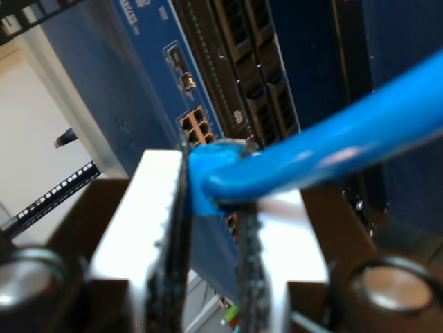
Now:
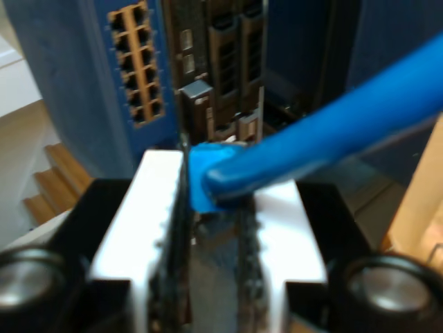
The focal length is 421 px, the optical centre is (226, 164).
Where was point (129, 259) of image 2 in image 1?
on the gripper
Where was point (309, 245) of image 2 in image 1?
on the gripper
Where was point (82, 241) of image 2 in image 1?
on the gripper
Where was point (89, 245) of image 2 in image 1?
on the gripper
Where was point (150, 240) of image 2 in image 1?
on the gripper
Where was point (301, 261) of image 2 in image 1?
on the gripper
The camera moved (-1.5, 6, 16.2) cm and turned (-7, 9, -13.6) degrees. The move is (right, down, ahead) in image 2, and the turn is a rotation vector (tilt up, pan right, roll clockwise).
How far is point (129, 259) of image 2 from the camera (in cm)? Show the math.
Same point in image 1: it moves with the camera, so can't triangulate
Depth ≈ 7.0 cm
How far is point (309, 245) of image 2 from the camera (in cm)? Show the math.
Same point in image 1: it moves with the camera, so can't triangulate
Depth ≈ 7.3 cm
